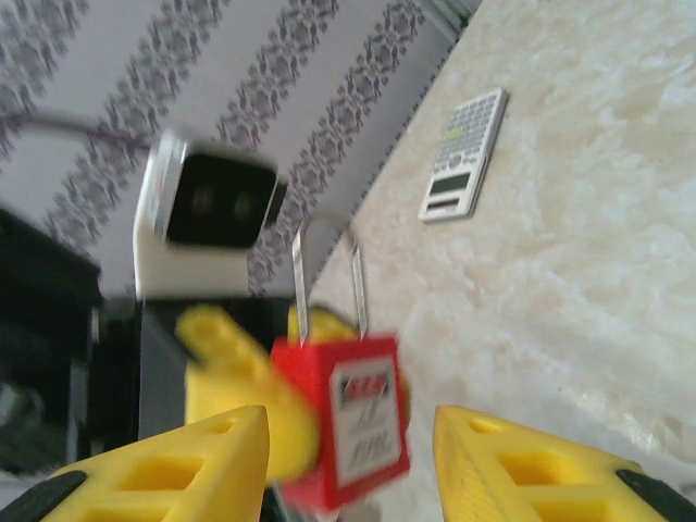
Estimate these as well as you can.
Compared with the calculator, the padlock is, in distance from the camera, closer.
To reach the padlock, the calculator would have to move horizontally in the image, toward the left.
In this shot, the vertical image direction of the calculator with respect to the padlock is up.
